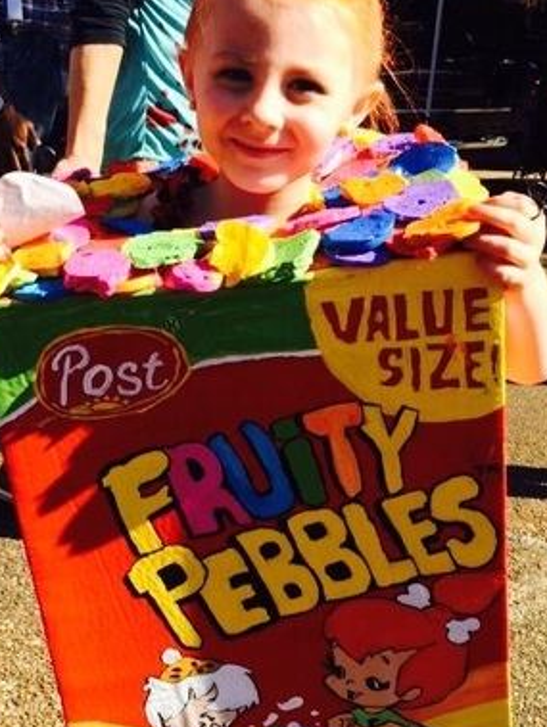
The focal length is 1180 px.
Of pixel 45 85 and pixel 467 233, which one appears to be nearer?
pixel 467 233

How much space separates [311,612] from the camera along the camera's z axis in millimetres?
1516

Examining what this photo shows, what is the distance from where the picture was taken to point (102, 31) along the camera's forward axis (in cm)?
248

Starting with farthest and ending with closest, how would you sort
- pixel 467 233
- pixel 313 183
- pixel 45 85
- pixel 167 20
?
pixel 45 85
pixel 167 20
pixel 313 183
pixel 467 233

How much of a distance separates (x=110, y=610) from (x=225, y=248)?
1.61 ft

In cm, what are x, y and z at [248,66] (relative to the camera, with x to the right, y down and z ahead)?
(-3, -38, 153)

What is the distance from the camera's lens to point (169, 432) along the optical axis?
1.45m

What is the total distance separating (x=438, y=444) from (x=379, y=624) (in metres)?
0.26

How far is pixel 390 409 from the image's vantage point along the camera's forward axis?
1453 millimetres

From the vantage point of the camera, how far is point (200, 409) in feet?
4.72

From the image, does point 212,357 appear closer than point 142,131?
Yes

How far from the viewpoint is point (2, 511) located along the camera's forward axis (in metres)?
3.58

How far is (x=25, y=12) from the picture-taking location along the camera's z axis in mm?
3566

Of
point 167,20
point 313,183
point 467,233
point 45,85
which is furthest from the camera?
point 45,85

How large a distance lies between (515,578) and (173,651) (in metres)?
2.02

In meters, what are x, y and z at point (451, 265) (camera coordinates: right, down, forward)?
(0.21, -0.12, 1.40)

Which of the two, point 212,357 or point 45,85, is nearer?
point 212,357

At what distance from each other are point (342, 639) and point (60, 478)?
42cm

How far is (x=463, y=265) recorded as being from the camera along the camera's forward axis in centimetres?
140

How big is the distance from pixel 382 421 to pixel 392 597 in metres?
0.24

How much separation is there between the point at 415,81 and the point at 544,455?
11296 mm

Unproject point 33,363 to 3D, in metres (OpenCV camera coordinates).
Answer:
(-0.29, 0.00, 1.41)

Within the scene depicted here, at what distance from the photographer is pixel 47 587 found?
1471 mm
